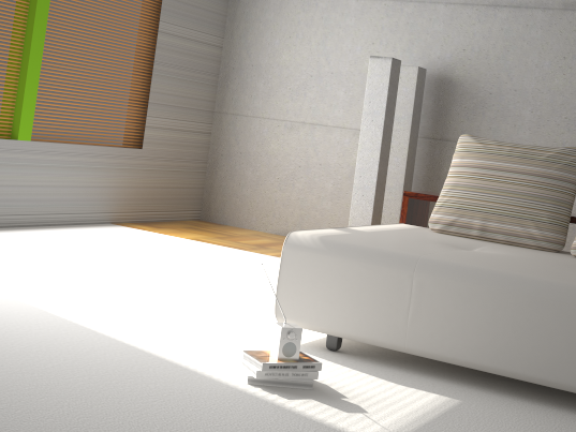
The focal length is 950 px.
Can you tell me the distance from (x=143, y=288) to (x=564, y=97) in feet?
13.6

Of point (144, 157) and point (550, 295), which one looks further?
point (144, 157)

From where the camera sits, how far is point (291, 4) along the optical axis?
902 cm

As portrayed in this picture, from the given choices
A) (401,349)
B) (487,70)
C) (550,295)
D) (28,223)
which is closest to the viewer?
(550,295)

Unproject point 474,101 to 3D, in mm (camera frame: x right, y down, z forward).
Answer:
(1630, -998, 8178)

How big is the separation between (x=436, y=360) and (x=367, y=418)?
45.3 inches

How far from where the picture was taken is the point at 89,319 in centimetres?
456

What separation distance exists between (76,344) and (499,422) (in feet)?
5.72

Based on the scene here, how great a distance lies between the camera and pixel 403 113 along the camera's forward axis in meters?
8.12

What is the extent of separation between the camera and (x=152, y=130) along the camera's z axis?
340 inches

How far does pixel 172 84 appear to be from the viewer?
877 cm

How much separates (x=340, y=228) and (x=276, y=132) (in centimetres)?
420

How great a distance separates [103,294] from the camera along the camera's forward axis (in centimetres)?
521

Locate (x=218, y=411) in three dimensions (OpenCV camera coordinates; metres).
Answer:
(-0.24, 0.67, 3.41)

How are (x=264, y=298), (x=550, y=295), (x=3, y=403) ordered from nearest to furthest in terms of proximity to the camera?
(x=3, y=403)
(x=550, y=295)
(x=264, y=298)

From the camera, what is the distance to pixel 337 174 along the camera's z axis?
28.9 ft

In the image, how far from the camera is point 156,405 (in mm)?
3382

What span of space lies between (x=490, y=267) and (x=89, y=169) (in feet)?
15.1

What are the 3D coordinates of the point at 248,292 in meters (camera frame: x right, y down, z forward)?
(-0.24, 0.45, 5.83)

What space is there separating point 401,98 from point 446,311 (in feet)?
13.8

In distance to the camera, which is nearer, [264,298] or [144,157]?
[264,298]

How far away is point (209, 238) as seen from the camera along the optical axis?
8.19 meters

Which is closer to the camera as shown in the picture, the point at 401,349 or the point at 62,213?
the point at 401,349
